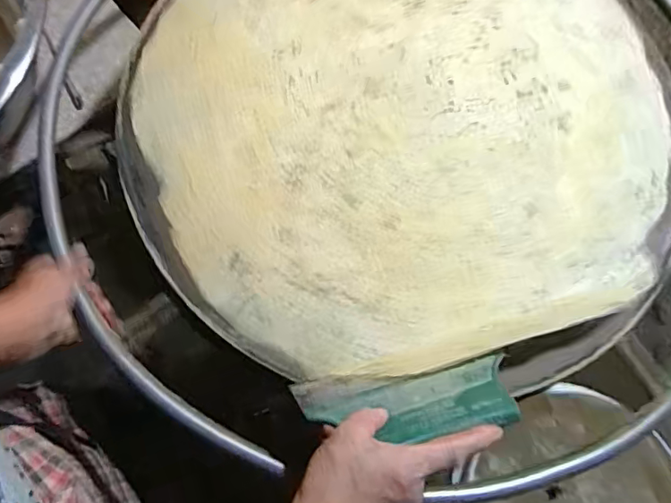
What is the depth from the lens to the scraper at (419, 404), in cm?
43.8
